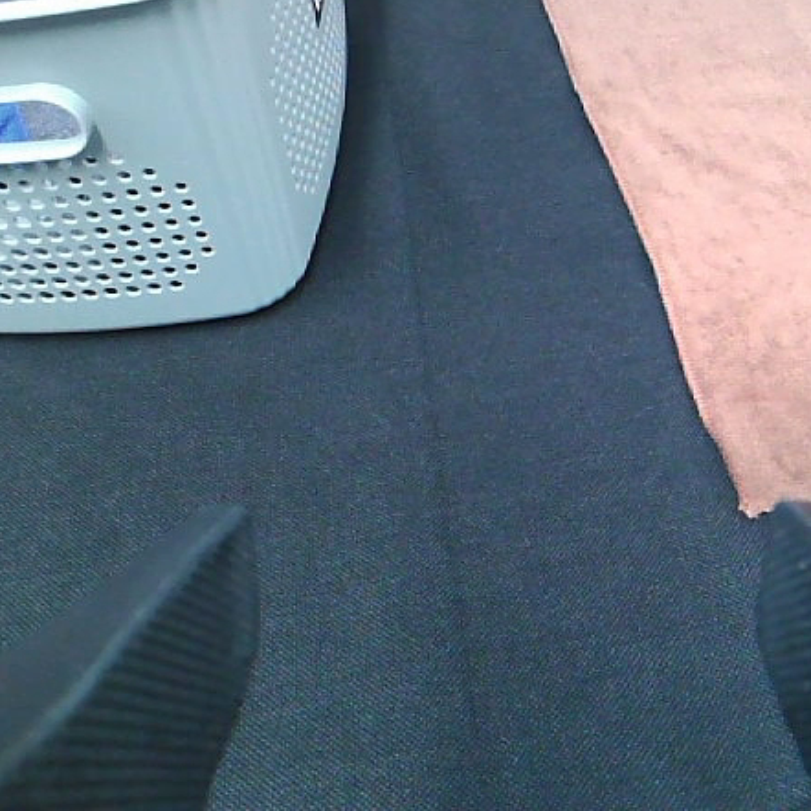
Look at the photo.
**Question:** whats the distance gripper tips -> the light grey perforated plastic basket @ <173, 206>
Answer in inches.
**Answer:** It's 12.6 inches.

